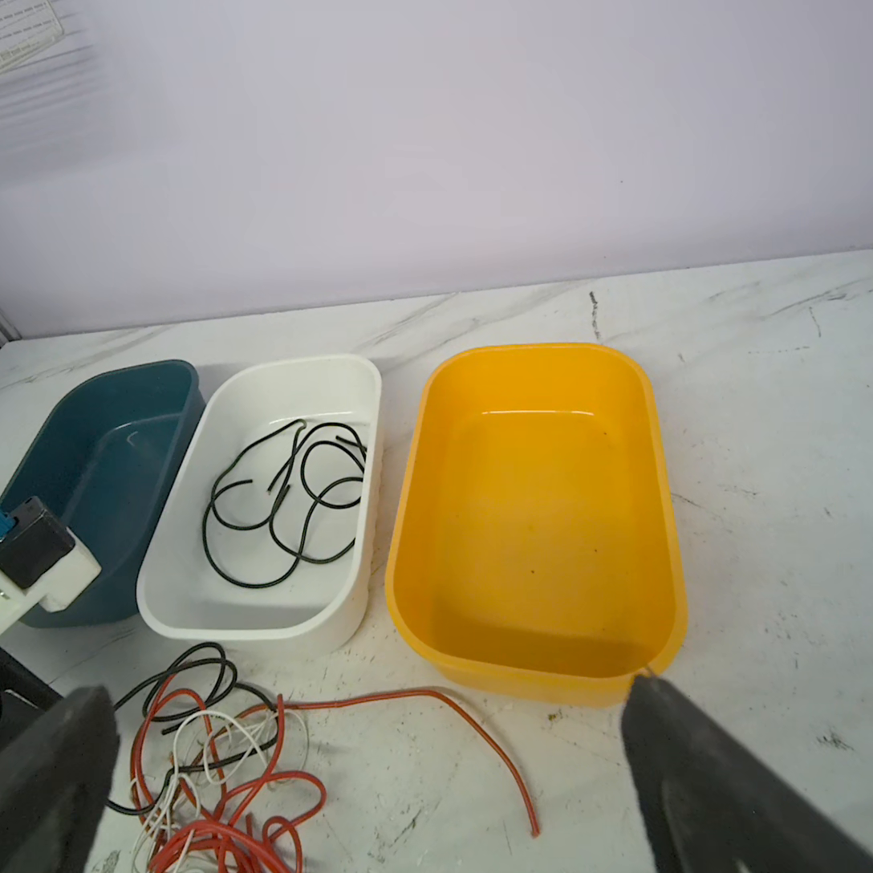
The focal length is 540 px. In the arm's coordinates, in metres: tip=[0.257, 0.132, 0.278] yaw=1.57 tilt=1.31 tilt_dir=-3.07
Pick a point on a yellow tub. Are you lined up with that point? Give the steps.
Yellow tub: pixel (535, 561)
Going straight down, the gripper lands: below the image
Error right in the image ≈ 0.056 m
Error up in the image ≈ 0.172 m
Image right, in the arm's axes = (cos(yaw), sin(yaw)) = (cos(1.57), sin(1.57)) = (0.001, 1.000)
Image up, in the arm's axes = (-sin(yaw), cos(yaw)) = (-1.000, 0.001)
Move = error right · image right + error up · image up = 0.056 · (0.001, 1.000) + 0.172 · (-1.000, 0.001) = (-0.172, 0.056) m
New position = tip + move = (0.257, 0.132) + (-0.172, 0.056) = (0.085, 0.188) m
Length of the move = √((-0.172)² + 0.056²) = 0.181 m
Lined up (within 0.02 m)? 0.181 ≥ 0.02, so no
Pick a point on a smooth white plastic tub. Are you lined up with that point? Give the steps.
Smooth white plastic tub: pixel (316, 627)
Going straight down, the gripper lands: below the image
Error right in the image ≈ -0.082 m
Error up in the image ≈ 0.118 m
Image right, in the arm's axes = (cos(yaw), sin(yaw)) = (cos(1.57), sin(1.57)) = (0.001, 1.000)
Image up, in the arm's axes = (-sin(yaw), cos(yaw)) = (-1.000, 0.001)
Move = error right · image right + error up · image up = -0.082 · (0.001, 1.000) + 0.118 · (-1.000, 0.001) = (-0.118, -0.082) m
New position = tip + move = (0.257, 0.132) + (-0.118, -0.082) = (0.139, 0.050) m
Length of the move = √((-0.118)² + (-0.082)²) = 0.144 m
Lined up (within 0.02 m)? 0.144 ≥ 0.02, so no
